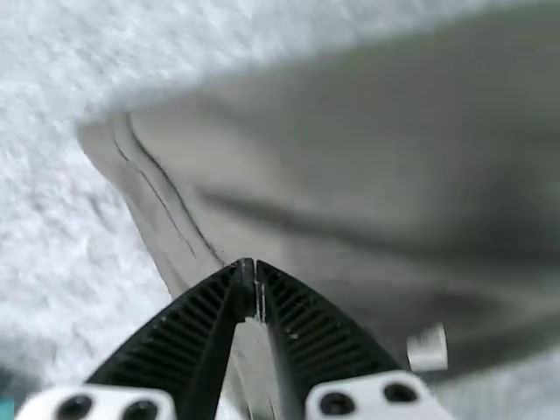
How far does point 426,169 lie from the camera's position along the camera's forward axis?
6.00 inches

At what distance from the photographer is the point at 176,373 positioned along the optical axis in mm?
83

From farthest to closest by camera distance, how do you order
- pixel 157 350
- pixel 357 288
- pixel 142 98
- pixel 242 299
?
pixel 357 288 → pixel 142 98 → pixel 242 299 → pixel 157 350

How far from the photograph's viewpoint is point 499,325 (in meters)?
0.176

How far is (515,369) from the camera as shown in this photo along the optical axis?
7.44 inches

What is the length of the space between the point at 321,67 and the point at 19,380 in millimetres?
204

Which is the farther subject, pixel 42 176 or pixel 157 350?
pixel 42 176

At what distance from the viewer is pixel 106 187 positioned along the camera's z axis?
0.156 metres

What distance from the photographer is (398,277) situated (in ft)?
0.559

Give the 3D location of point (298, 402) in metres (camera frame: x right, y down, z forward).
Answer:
(0.006, 0.037, 0.075)

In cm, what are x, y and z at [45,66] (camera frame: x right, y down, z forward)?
(-7.8, -4.9, 14.0)

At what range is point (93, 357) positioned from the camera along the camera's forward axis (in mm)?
190

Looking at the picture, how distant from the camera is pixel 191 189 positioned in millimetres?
156

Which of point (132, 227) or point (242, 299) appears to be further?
point (132, 227)

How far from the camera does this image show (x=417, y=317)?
177mm

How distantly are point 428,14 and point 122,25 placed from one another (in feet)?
0.337

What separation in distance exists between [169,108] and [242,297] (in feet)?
0.241

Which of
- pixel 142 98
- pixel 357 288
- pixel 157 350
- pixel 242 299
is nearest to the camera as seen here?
pixel 157 350

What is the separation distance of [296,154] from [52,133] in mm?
91

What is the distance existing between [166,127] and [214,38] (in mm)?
36

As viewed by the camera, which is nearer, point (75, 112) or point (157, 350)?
point (157, 350)

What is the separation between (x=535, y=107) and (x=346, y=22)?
7.5cm

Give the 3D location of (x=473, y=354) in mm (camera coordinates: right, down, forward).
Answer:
(94, 69, 183)
